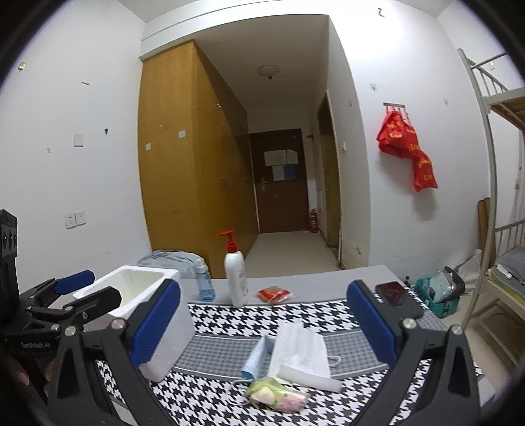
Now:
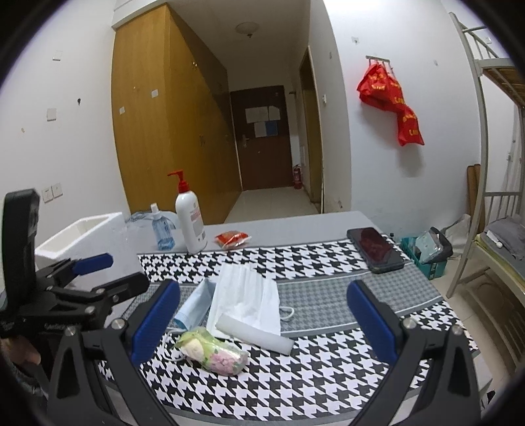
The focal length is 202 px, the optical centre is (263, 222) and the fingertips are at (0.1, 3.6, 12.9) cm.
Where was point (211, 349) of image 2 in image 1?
[280, 393]
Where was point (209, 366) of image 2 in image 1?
[276, 407]
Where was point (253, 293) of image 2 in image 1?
[305, 346]
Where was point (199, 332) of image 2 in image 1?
[268, 381]
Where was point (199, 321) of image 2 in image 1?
[260, 370]
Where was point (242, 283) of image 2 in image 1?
[297, 339]
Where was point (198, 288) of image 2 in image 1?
[259, 344]
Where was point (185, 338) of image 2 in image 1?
[257, 387]
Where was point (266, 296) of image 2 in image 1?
[316, 348]
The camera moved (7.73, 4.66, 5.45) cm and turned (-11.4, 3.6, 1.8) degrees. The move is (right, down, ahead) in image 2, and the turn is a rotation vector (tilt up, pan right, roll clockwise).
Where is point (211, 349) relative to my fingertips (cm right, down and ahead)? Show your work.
In image 1: (280, 393)
Lens distortion: too large to triangulate
Depth ~ 19.3 cm
Right of the camera ~ -5.9 cm
Down from the camera ~ 14.5 cm
From the fingertips = (right, down, depth) - fingertips = (-5.9, 14.5, 19.3) - (0.1, 3.6, 12.9) = (-6.0, 10.9, 6.4) cm
Is that point where the fingertips would close? no
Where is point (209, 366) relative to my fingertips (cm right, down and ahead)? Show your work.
In image 1: (276, 407)
Lens distortion: too large to triangulate
Depth ~ 18.5 cm
Right of the camera ~ -6.3 cm
Down from the camera ~ 16.9 cm
From the fingertips = (right, down, depth) - fingertips = (-6.3, 16.9, 18.5) - (0.1, 3.6, 12.9) = (-6.4, 13.3, 5.6) cm
Is that point where the fingertips would close? no
